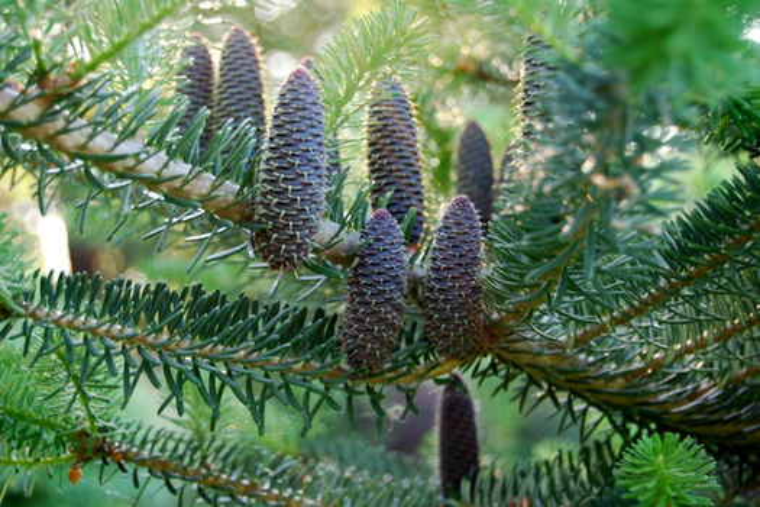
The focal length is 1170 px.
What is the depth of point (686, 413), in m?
0.588
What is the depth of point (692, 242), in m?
0.489
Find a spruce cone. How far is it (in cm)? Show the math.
Position in the image: (291, 176)
Edges: (278, 268), (303, 68)
Size in the image = sqrt((303 - 278)^2 + (268 - 68)^2) = 202 px
True size ≈ 8.2 cm
Distance = focal length * true size / size in the image = 1170 * 8.2 / 202 = 47.5 cm
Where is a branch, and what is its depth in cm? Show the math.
Position in the image: (230, 354)
Edges: (0, 306), (456, 367)
Size in the image = sqrt((456 - 0)^2 + (367 - 306)^2) = 460 px
True size ≈ 19.6 cm
Distance = focal length * true size / size in the image = 1170 * 19.6 / 460 = 49.9 cm
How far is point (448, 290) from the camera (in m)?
0.503
